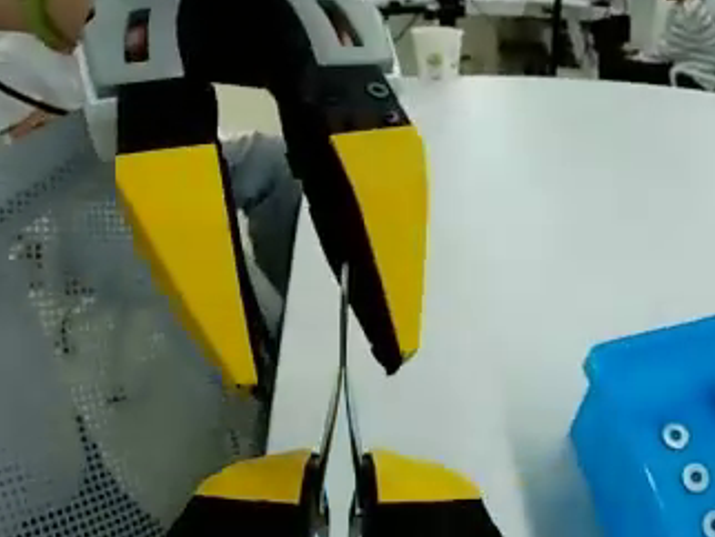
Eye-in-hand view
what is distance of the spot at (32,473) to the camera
140mm

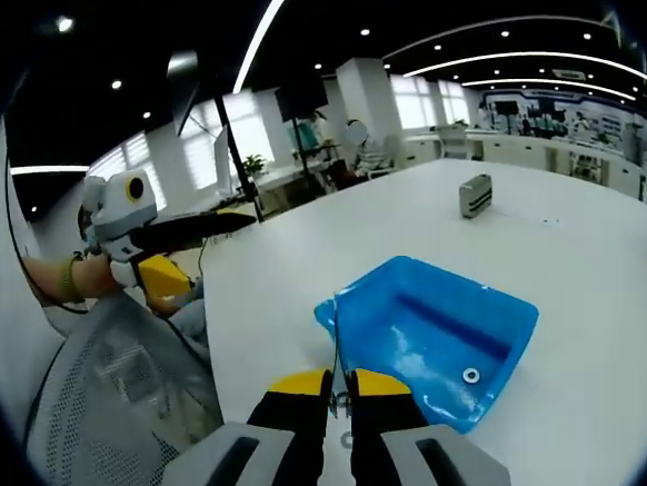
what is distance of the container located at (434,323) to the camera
210mm

